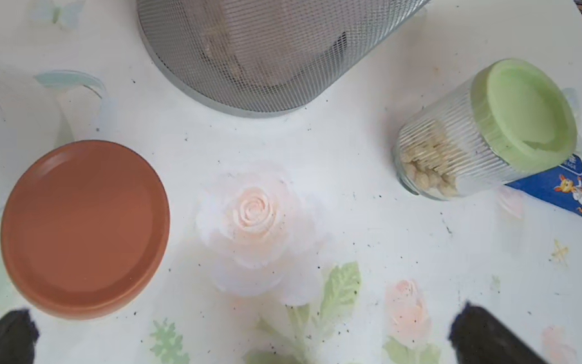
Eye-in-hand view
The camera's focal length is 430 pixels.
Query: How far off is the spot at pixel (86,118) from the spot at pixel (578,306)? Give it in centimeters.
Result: roughly 49.0 centimeters
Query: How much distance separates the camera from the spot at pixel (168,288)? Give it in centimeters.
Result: roughly 33.1 centimeters
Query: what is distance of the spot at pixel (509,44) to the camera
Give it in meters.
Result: roughly 0.567 meters
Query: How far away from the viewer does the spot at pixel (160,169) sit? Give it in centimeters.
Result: roughly 34.9 centimeters
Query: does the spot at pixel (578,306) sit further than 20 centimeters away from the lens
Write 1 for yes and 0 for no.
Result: 1
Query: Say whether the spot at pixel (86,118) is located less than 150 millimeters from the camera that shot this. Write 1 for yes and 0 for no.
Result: 0
